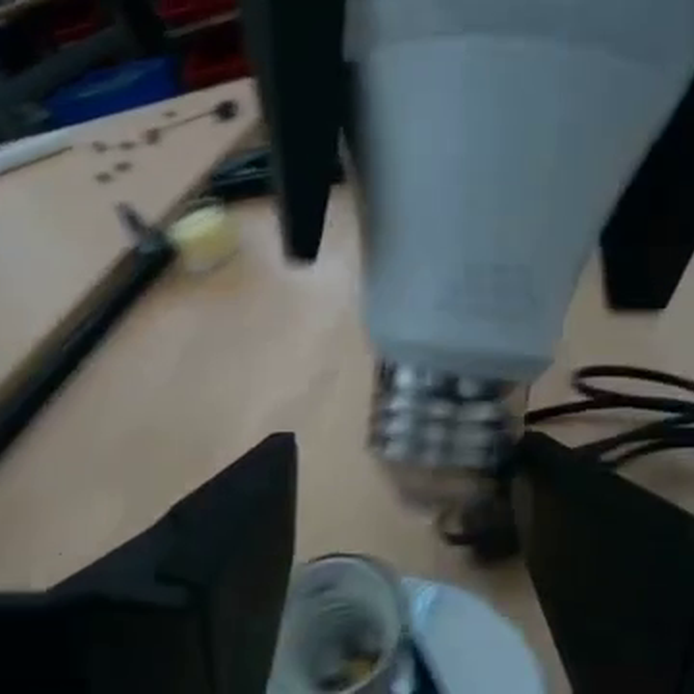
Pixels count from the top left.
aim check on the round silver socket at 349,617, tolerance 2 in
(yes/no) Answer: no
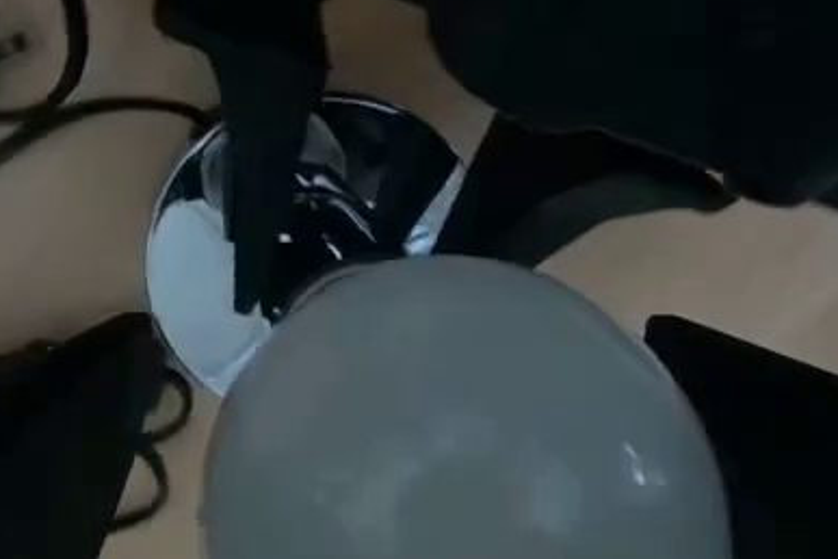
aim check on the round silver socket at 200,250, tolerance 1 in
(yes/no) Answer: no
